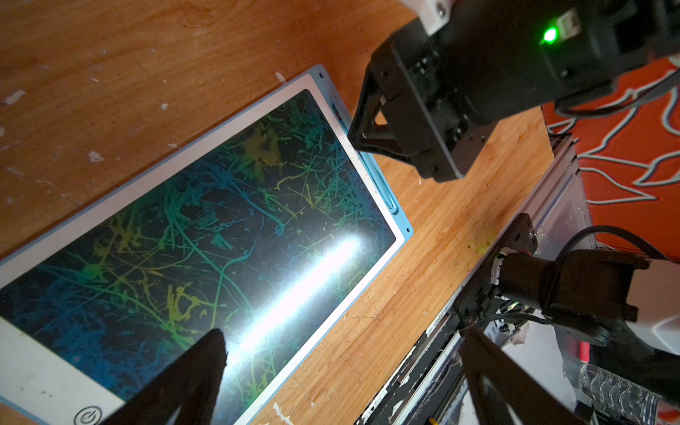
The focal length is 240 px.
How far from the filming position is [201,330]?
0.178 m

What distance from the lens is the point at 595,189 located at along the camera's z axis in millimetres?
473

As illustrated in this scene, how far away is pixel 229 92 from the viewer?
0.598 ft

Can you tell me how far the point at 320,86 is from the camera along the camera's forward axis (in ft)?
0.704

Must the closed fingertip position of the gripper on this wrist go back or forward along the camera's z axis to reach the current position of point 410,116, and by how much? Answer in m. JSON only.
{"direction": "forward", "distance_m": 0.023}

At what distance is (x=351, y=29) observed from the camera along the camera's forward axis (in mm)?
228

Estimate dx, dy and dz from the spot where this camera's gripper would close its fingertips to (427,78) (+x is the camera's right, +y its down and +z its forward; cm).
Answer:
(4.1, -11.0, 2.1)

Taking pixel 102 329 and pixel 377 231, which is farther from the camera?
pixel 377 231

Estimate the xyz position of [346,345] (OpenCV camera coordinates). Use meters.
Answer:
(0.004, 0.131, 0.242)

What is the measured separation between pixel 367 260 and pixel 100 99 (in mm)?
232

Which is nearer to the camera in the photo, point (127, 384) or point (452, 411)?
point (127, 384)

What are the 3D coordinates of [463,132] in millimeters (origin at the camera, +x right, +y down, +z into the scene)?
(62, -35, 122)

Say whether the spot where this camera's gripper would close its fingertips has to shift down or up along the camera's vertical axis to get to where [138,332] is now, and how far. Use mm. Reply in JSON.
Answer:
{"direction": "down", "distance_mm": 29}

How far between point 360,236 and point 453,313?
189 millimetres

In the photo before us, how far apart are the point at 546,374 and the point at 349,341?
0.465 m

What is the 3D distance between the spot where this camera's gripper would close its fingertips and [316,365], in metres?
0.162

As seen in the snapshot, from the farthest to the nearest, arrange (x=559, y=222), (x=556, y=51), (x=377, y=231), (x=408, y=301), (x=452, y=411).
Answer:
(x=559, y=222) → (x=452, y=411) → (x=408, y=301) → (x=377, y=231) → (x=556, y=51)

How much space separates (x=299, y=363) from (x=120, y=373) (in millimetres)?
127

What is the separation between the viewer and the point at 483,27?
0.103 meters

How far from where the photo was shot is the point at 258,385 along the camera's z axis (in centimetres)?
20.1

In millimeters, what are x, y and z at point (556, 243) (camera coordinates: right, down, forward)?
(400, 63, 445)

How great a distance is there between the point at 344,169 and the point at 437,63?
0.123 m

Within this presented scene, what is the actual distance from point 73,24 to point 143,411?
203 millimetres

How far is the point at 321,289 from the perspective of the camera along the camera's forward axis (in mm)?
223

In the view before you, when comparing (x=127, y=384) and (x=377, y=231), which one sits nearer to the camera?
(x=127, y=384)

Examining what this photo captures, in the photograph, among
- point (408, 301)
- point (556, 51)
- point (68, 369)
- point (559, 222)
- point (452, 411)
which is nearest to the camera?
point (556, 51)

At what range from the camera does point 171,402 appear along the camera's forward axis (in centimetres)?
6.9
